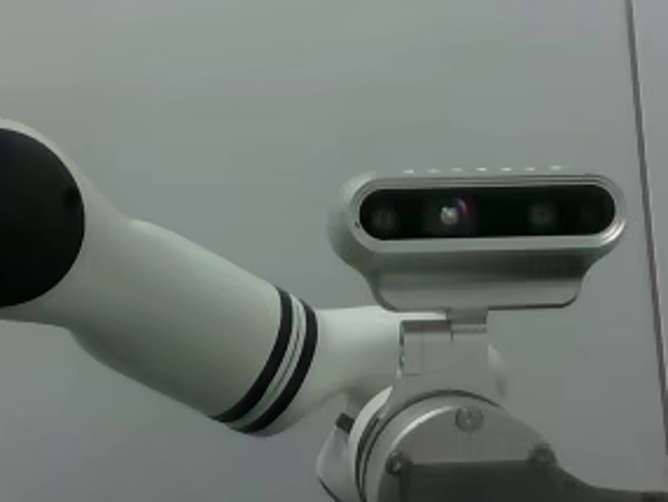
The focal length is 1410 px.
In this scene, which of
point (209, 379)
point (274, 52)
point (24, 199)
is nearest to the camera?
point (24, 199)

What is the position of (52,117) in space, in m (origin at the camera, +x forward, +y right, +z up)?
(0.756, -0.151, 0.071)

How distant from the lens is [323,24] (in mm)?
754

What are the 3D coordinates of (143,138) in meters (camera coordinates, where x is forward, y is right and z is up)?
(0.755, -0.102, 0.060)

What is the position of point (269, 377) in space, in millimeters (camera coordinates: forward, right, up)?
(540, -25, -48)

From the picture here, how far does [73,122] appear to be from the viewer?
756mm

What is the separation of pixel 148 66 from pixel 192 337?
0.906 ft

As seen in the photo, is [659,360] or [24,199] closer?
[24,199]

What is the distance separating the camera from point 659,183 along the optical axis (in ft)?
2.476

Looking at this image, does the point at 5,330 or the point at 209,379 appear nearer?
the point at 209,379

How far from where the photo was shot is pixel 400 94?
0.754m

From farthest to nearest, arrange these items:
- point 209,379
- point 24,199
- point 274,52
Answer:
1. point 274,52
2. point 209,379
3. point 24,199

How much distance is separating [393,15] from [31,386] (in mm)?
279

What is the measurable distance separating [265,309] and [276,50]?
0.826 ft

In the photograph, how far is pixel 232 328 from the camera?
20.67 inches

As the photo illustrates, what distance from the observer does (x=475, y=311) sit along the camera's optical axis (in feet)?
1.651

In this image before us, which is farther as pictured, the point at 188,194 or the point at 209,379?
the point at 188,194

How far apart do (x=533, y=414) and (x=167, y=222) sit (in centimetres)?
22.2

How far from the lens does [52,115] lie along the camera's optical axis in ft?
2.479

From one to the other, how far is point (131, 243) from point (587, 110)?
0.338 m

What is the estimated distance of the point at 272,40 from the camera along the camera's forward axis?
2.473ft

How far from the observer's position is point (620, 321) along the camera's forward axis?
75.5 centimetres

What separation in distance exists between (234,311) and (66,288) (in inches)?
2.82
